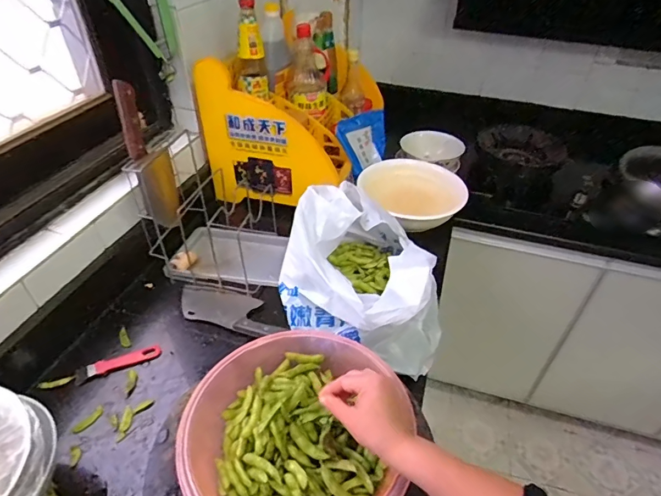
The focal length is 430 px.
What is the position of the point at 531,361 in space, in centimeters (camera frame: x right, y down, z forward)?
(71.7, 40.4, 149.1)

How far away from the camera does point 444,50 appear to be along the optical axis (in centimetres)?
144.9

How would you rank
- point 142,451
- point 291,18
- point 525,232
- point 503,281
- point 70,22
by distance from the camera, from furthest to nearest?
point 503,281, point 291,18, point 525,232, point 70,22, point 142,451

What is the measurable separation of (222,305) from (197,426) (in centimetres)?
29.7

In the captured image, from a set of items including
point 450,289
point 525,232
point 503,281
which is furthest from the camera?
point 450,289

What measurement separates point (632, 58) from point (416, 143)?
709 millimetres

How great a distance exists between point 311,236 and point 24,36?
0.656 metres

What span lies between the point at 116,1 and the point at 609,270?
1256 millimetres

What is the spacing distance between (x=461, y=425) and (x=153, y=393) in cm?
112.0

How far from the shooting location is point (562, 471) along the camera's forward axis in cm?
135.2

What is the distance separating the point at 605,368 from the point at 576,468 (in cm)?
34.6

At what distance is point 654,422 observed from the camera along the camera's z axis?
1.390 m

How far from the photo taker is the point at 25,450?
1.574 ft

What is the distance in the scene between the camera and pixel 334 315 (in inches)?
25.37

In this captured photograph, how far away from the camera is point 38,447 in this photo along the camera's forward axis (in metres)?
0.489

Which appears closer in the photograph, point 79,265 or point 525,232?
point 79,265

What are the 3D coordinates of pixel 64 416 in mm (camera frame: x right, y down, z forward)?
(-394, 249, 644)

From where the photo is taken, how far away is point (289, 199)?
1.030 meters

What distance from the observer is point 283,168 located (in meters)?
0.979

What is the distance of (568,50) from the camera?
4.191 feet

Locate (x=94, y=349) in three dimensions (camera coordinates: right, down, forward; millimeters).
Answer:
(-422, 182, 776)

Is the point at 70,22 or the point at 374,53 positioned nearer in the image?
the point at 70,22

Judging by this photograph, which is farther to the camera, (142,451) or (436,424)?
(436,424)
